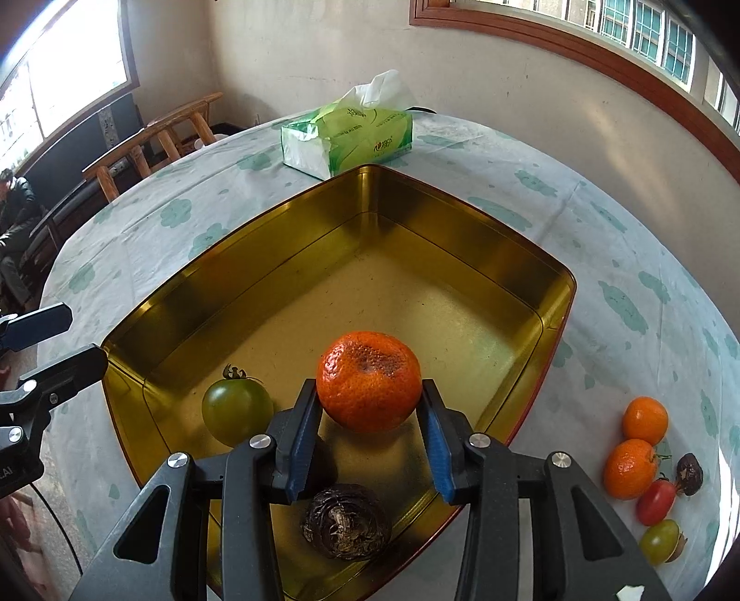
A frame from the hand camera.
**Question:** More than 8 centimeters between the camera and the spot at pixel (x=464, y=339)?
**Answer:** Yes.

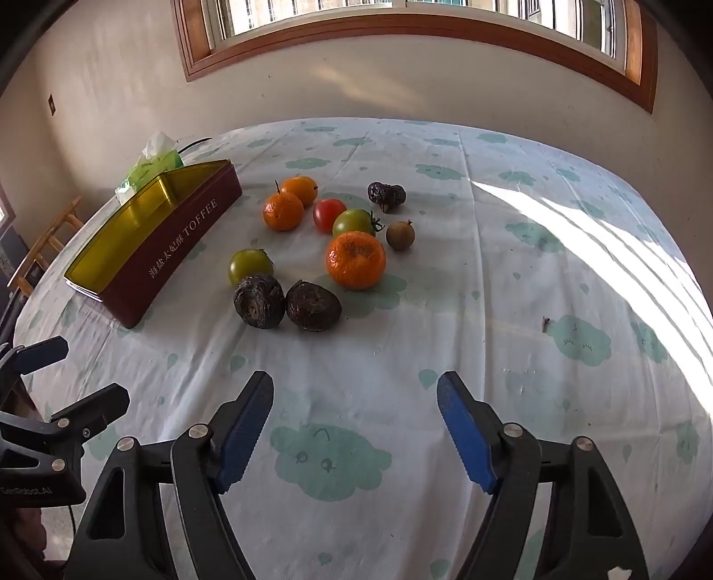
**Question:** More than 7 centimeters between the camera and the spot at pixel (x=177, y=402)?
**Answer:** Yes.

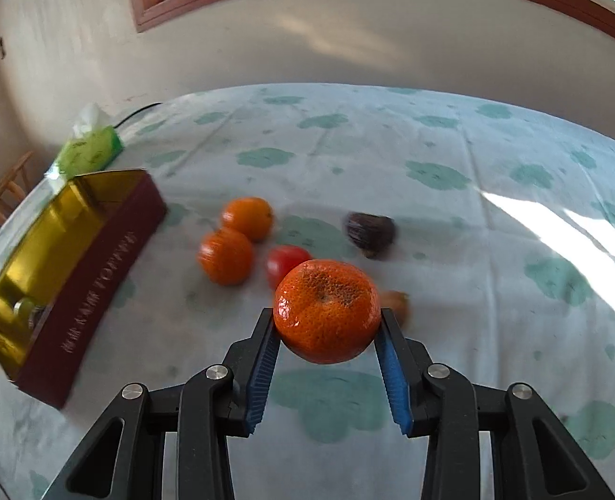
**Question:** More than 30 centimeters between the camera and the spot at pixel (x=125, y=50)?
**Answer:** Yes.

